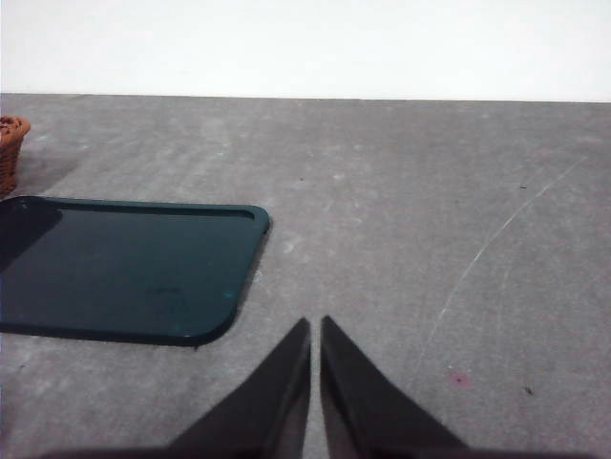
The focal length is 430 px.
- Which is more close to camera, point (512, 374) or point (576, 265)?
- point (512, 374)
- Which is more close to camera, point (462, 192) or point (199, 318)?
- point (199, 318)
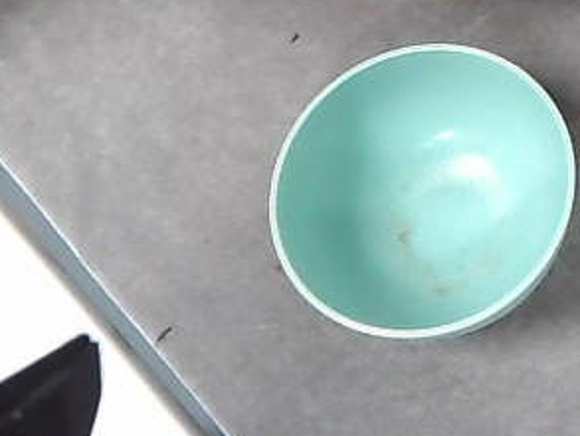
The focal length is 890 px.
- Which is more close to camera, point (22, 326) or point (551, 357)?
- point (551, 357)
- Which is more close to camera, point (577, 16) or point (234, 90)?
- point (577, 16)
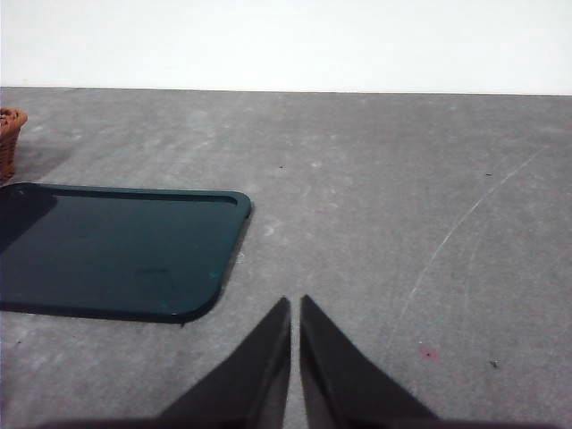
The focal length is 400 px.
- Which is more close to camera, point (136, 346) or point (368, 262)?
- point (136, 346)
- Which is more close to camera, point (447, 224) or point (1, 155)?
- point (447, 224)
